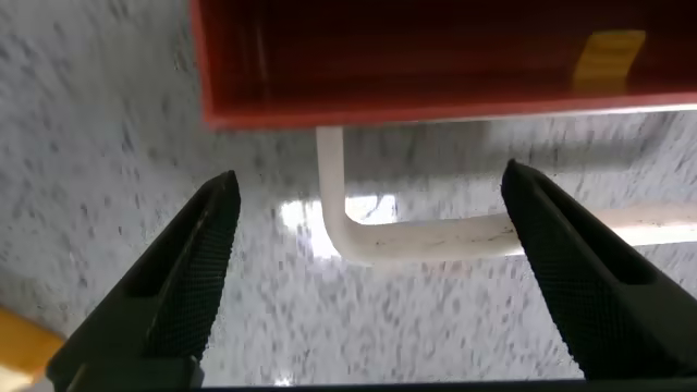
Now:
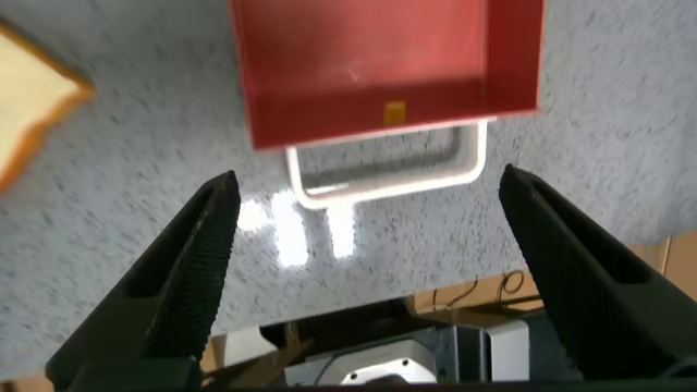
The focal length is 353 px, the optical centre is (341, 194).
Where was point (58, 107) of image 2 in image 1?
out of view
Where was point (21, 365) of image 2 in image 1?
out of view
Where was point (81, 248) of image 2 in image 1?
out of view
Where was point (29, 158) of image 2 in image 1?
out of view
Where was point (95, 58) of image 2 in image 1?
[48, 297]
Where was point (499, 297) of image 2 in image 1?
out of view
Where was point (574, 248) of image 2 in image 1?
on the gripper
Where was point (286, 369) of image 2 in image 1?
out of view
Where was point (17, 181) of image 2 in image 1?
out of view
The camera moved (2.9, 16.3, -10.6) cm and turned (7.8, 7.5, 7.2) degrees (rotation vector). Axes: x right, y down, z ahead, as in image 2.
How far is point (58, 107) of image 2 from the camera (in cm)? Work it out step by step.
Same point in image 1: out of view, so can't triangulate
Estimated depth ≈ 20.9 cm
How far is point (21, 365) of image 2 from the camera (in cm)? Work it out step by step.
Same point in image 1: out of view, so can't triangulate
Estimated depth ≈ 26.1 cm
